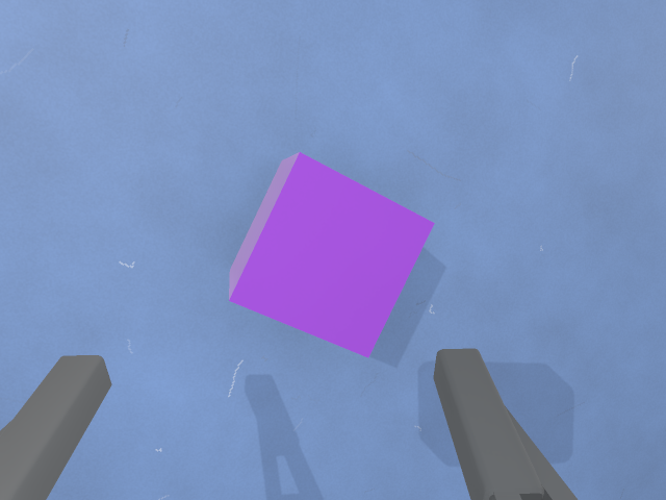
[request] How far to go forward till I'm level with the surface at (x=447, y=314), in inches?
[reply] 3 in
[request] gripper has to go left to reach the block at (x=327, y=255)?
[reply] no
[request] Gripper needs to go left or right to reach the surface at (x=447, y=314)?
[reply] right
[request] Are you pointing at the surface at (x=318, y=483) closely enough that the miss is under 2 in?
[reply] no
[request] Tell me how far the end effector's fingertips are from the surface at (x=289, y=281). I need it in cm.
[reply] 3 cm
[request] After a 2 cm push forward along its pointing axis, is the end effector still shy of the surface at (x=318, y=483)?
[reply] yes
